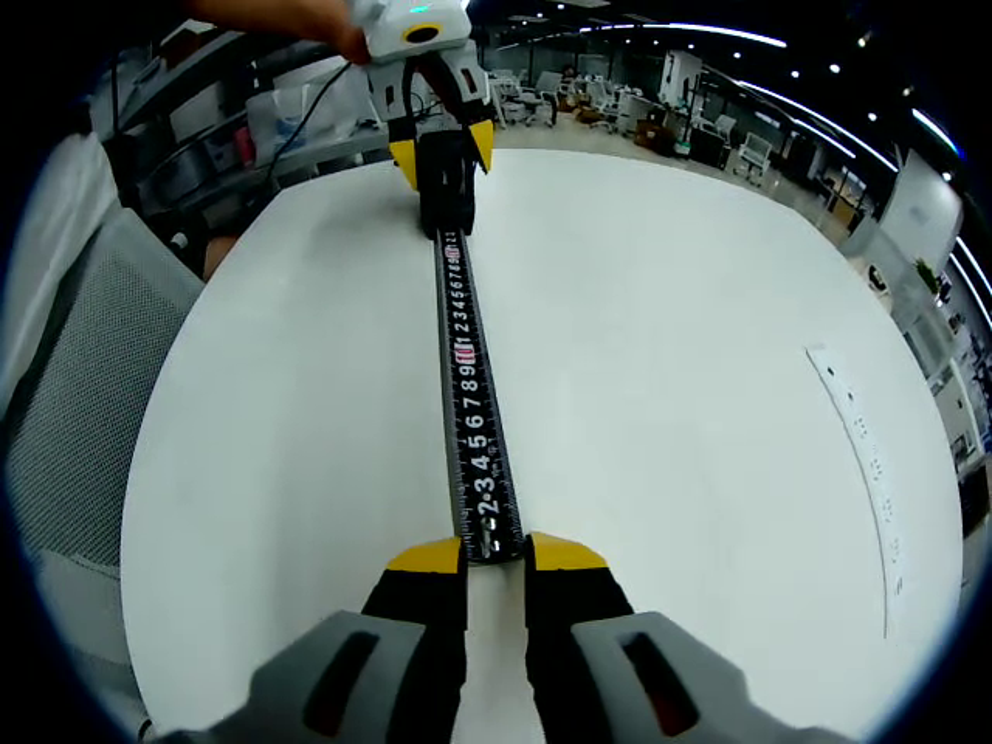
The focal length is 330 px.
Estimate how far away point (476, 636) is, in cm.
10.2
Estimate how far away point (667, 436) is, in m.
0.156
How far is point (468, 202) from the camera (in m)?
0.230
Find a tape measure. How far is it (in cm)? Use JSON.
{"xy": [481, 479], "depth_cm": 12.9}
